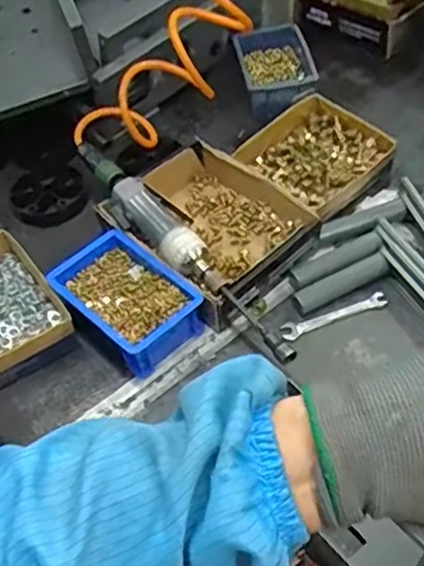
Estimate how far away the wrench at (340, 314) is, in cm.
70.4
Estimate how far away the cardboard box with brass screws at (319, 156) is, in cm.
82.9
